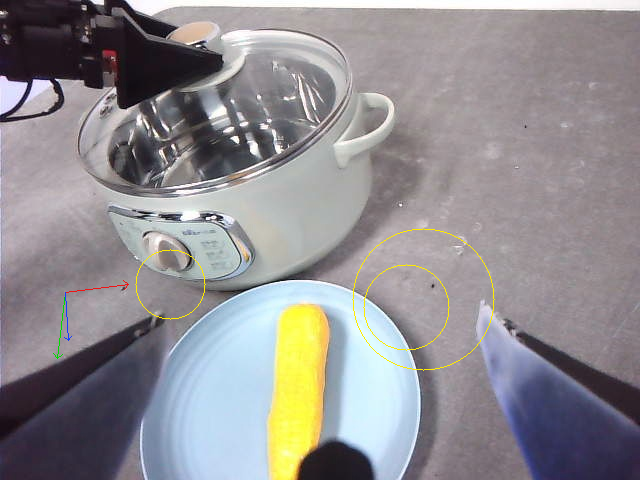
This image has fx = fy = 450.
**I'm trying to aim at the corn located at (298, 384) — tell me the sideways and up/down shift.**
Left by 21 mm, down by 141 mm.

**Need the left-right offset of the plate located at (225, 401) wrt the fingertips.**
Left by 78 mm.

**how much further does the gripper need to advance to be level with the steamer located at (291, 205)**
Approximately 216 mm.

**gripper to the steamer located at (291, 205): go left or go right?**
Left.

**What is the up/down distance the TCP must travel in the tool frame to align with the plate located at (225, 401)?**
Down by 170 mm.

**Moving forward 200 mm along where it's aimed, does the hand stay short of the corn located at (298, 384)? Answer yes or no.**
No.

